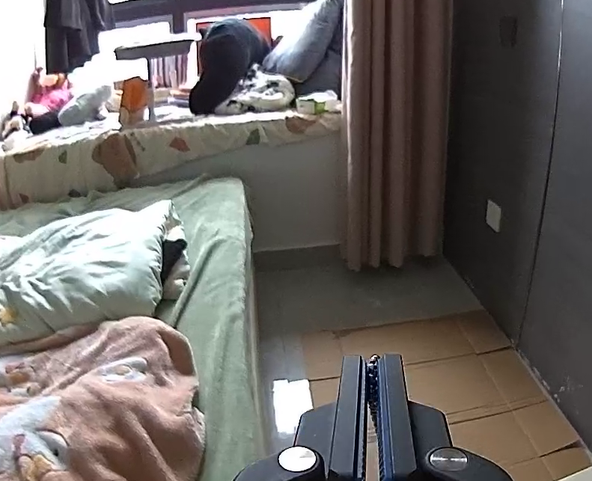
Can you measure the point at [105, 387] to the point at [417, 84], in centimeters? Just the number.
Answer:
145.7
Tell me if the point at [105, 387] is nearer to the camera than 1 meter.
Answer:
Yes.
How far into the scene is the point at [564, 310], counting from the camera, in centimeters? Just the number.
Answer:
107.8
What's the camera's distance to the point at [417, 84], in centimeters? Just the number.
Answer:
159.7
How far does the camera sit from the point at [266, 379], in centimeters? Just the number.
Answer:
138.7
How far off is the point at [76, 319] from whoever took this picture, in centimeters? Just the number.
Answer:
82.8
